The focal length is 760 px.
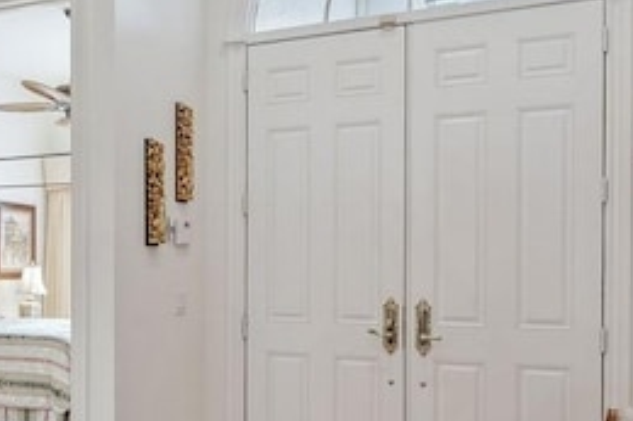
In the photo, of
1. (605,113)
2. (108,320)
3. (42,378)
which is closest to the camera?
(108,320)

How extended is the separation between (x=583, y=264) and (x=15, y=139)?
20.0ft

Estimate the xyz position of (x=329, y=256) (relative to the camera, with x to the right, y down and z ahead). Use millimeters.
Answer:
(49, 235, 3775)

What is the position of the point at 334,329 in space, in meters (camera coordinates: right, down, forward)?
(0.08, 0.59, 3.75)

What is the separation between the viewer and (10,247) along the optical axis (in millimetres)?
7528

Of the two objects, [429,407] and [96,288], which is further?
[429,407]

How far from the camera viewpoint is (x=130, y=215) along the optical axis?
316 centimetres

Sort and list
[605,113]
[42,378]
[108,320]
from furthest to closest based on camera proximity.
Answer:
[42,378] > [605,113] > [108,320]

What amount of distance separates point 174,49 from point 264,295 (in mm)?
1286

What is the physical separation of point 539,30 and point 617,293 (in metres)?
1.20

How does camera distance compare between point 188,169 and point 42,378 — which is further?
point 42,378

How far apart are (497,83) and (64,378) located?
3.31 m

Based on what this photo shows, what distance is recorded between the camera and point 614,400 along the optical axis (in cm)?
341

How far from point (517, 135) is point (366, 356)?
1.22 meters

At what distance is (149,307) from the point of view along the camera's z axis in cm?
330

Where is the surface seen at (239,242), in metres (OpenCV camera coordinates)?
(-0.41, 0.17, 3.89)

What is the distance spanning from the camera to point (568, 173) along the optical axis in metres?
3.55

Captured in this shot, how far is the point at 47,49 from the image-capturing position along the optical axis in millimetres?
6906

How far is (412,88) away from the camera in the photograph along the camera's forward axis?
3.74 meters

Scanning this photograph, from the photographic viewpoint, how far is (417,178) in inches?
146

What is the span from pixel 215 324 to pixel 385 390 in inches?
36.2

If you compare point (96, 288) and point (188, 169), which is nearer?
point (96, 288)

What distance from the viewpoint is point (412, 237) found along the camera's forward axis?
145 inches
